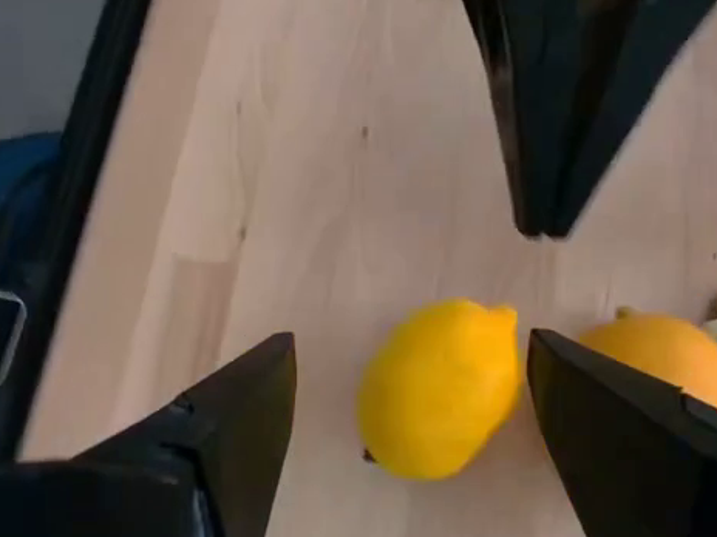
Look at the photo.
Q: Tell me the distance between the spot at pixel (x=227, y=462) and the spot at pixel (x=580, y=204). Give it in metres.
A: 0.092
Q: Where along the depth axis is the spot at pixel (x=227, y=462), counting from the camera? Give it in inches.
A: 2.5
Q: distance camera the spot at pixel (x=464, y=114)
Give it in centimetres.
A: 22.9
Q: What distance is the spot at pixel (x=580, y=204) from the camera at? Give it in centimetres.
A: 11.3
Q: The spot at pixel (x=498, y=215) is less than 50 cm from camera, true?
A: Yes.
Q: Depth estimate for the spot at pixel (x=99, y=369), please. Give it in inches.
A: 9.5
